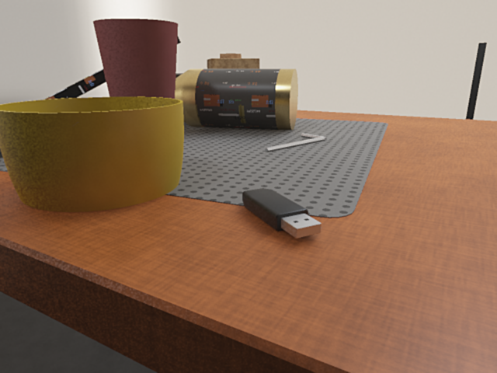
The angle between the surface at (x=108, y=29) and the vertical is 6°.
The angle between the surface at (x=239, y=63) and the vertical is 0°.
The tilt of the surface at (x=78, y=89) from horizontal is 90°.
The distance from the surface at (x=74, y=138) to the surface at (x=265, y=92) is 9.8 inches.
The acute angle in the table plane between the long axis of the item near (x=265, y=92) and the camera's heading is 75°.
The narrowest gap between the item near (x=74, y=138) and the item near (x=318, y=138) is 3.5 inches.
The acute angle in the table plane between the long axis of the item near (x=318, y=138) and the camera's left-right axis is 42°.
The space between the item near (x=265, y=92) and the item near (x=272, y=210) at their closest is 8.1 inches.
